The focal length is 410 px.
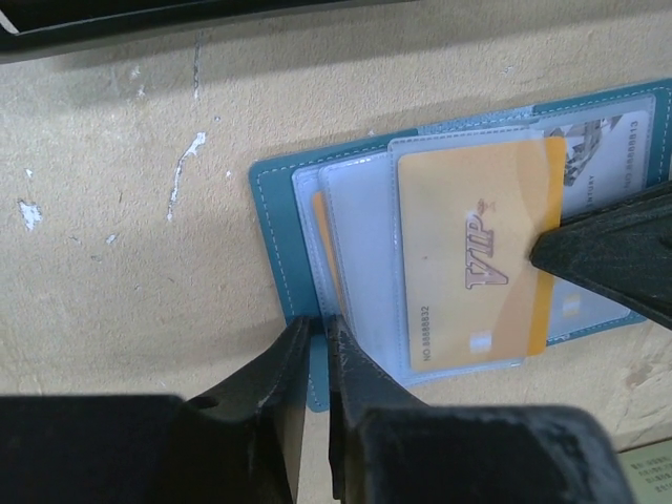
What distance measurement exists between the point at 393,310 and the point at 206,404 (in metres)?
0.09

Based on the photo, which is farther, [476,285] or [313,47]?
[476,285]

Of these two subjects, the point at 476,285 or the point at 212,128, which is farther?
the point at 476,285

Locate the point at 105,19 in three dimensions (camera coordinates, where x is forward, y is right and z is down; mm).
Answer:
(84, -49, -49)

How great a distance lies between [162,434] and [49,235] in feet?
0.40

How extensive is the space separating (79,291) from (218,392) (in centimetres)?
8.5

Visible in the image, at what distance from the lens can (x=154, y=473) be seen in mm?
31

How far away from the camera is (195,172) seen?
12.9 cm

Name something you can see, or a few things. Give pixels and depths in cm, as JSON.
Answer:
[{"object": "pocket", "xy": [607, 130], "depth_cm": 15.3}, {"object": "blue wallet", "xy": [275, 236], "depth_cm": 13.9}, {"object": "gold-yellow credit card", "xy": [473, 264], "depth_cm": 14.4}]

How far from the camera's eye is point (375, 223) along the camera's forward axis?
0.14 m

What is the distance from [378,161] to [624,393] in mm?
191

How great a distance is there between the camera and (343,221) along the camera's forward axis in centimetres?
13.8

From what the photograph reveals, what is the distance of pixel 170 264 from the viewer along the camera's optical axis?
0.14m

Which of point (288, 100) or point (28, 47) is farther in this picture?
point (288, 100)

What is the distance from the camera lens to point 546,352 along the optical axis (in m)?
0.19

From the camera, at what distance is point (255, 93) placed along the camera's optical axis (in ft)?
0.41

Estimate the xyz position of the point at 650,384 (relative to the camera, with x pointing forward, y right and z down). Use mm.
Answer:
(216, 166, 69)

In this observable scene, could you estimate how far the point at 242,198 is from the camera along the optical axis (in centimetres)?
13.5
